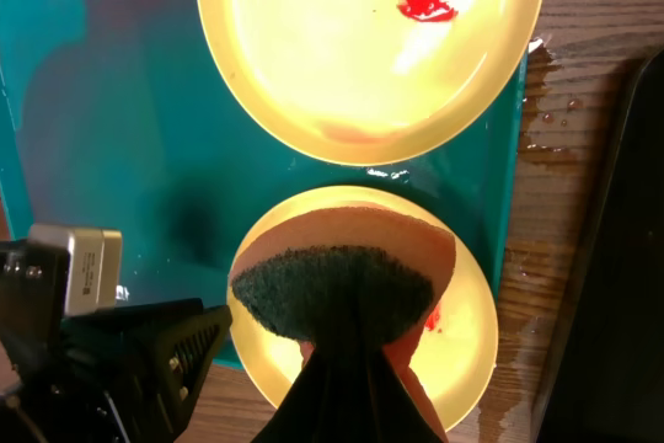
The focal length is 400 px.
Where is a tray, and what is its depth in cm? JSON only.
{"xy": [133, 153], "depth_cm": 31.3}
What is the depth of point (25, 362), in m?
0.185
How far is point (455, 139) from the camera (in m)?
0.242
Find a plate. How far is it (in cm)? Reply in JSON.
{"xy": [363, 79], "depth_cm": 24.3}
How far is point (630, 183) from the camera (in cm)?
21.9
